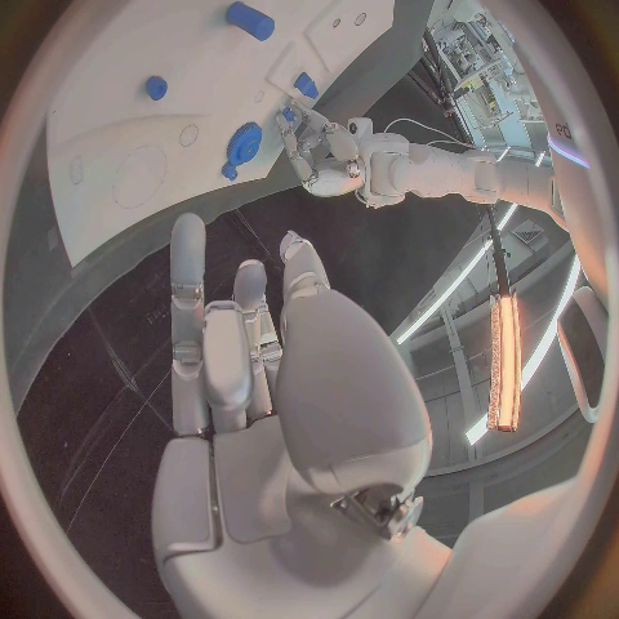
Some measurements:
Input: What's the z-distance of the spot at (267, 183) from the camera?
Output: 0.430 m
Input: For my depth test, please say which of the spot at (402, 290) and the spot at (377, 127) is the farther object.
Output: The spot at (402, 290)
Input: The spot at (216, 245) — depth?
Output: 0.710 m
Input: I need to know: is the spot at (200, 130) nearer the camera than the spot at (210, 239) is? Yes or no?
Output: Yes
